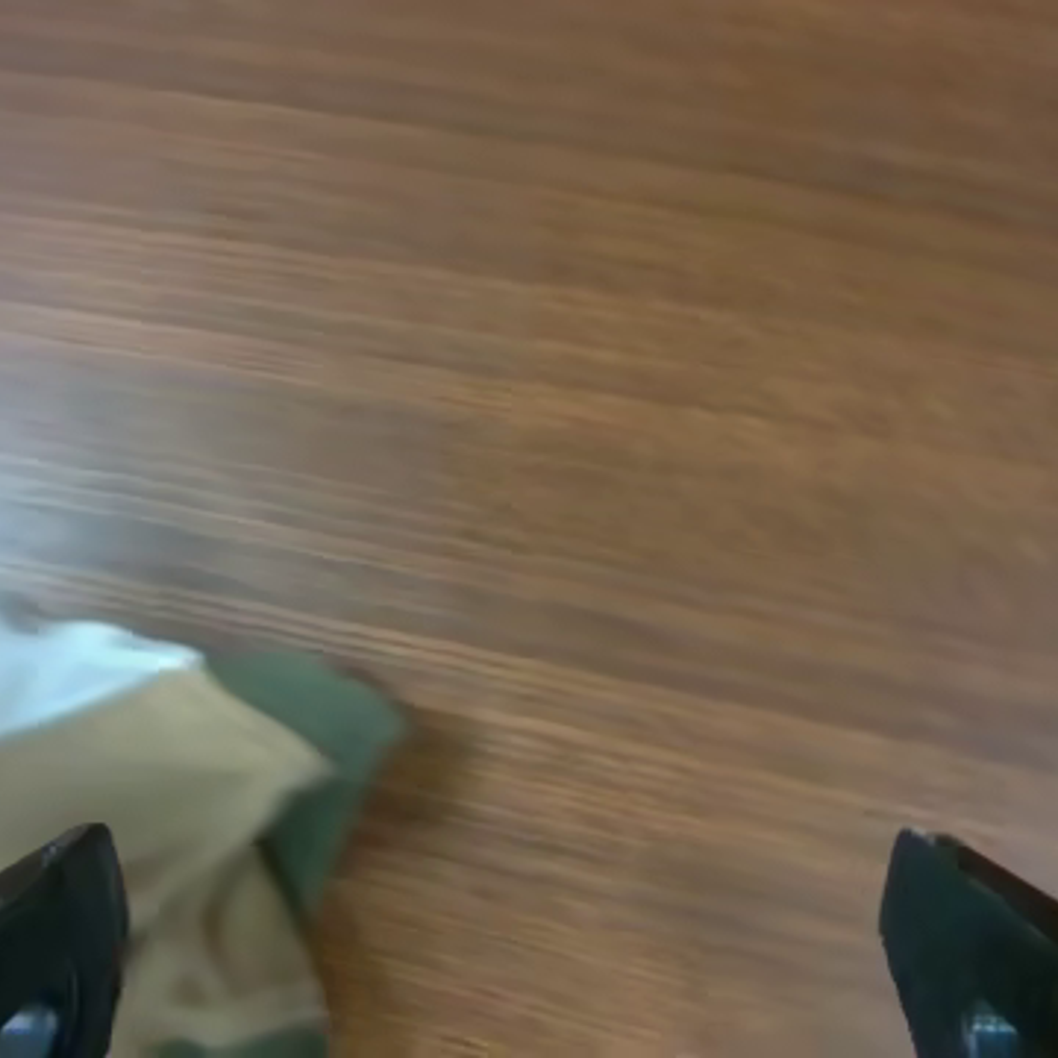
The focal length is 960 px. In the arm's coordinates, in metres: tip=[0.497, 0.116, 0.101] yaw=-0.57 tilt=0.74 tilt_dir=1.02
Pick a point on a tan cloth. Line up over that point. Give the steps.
Tan cloth: pixel (171, 765)
Spot straight below the gripper: (539, 851)
Offset right in the picture ≈ -0.080 m
Offset up in the picture ≈ 0.017 m
Picture right, in the arm's axes = (cos(yaw), sin(yaw)) = (cos(-0.57), sin(-0.57)) = (0.842, -0.540)
Picture up, in the arm's axes = (-sin(yaw), cos(yaw)) = (0.540, 0.842)
Move = offset right × picture right + offset up × picture up = -0.080 × (0.842, -0.540) + 0.017 × (0.540, 0.842) = (-0.058, 0.058) m
Target = tip + move = (0.497, 0.116) + (-0.058, 0.058) = (0.439, 0.174) m
Length of the move = √((-0.058)² + 0.058²) = 0.082 m
Lined up before moving (within 0.02 m)? 0.082 ≥ 0.02, so no
